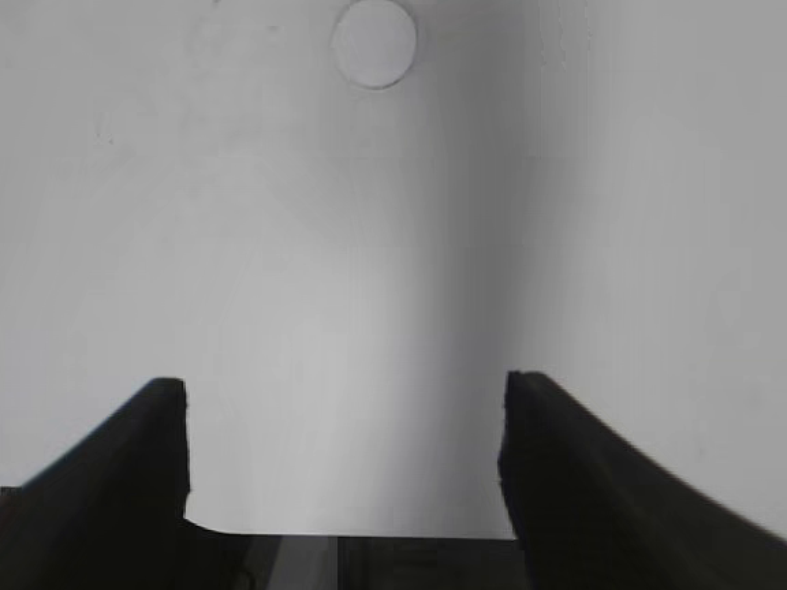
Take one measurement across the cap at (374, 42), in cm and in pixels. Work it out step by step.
Actual size ≈ 4.0 cm
Endpoints: (334, 32), (416, 53)
Size in the image = √((416 − 334)² + (53 − 32)²) = 85 px
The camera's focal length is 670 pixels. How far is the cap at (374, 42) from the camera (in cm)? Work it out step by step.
Depth = focal length × actual size ÷ size in the image = 670 × 4.0 ÷ 85 = 31.5 cm
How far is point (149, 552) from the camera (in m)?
0.101
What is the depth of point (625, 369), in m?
0.336
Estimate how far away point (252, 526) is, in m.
0.363
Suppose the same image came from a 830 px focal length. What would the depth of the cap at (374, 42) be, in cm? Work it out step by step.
Depth = focal length × actual size ÷ size in the image = 830 × 4.0 ÷ 85 = 39.1 cm
